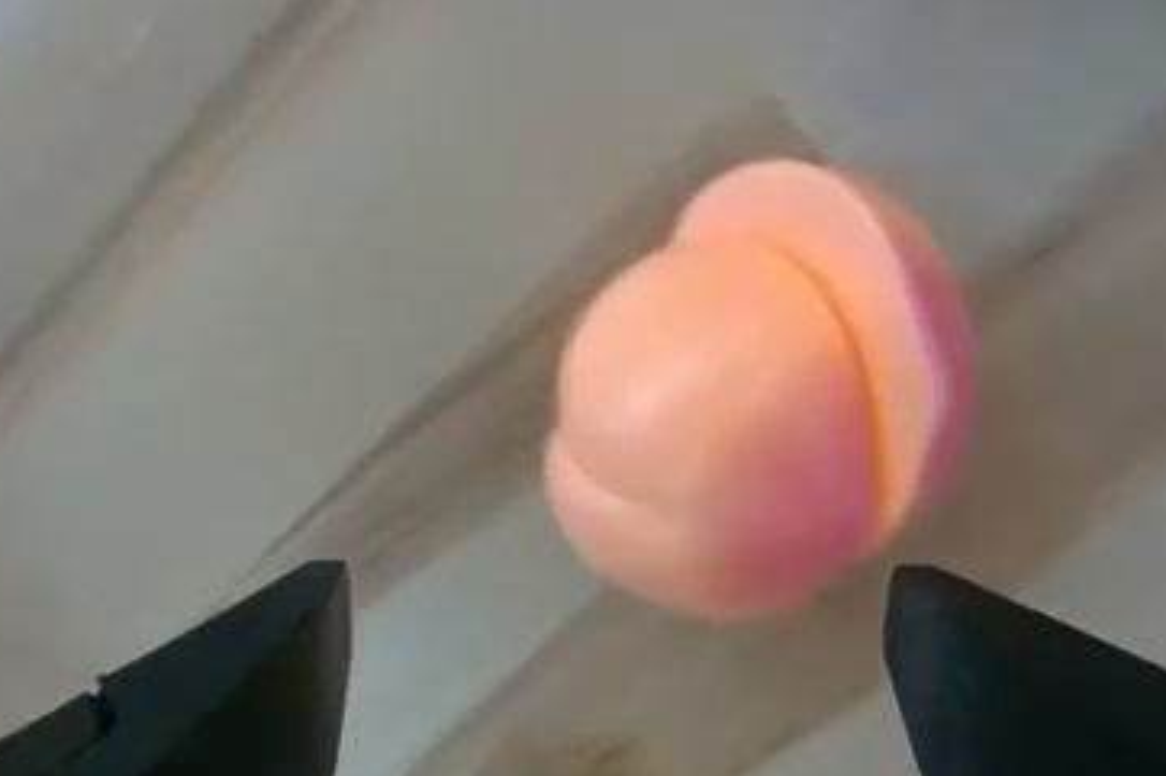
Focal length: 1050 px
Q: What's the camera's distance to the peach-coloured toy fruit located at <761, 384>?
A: I'd say 0.129 m.
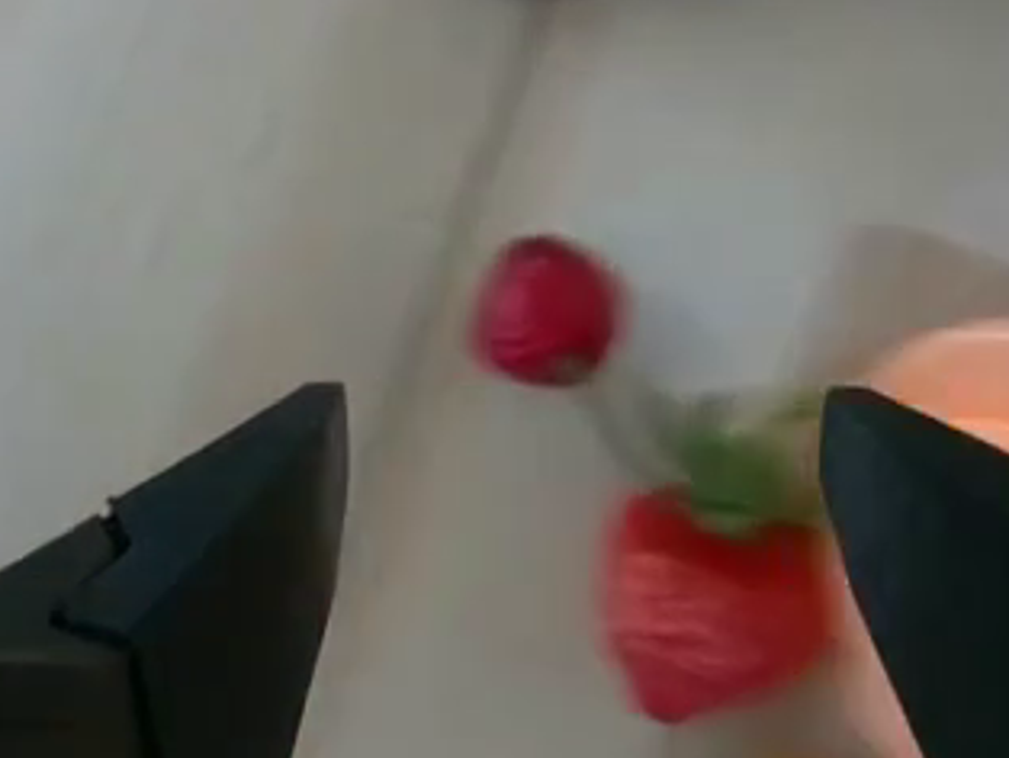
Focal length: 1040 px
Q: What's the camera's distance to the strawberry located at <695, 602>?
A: I'd say 0.138 m.
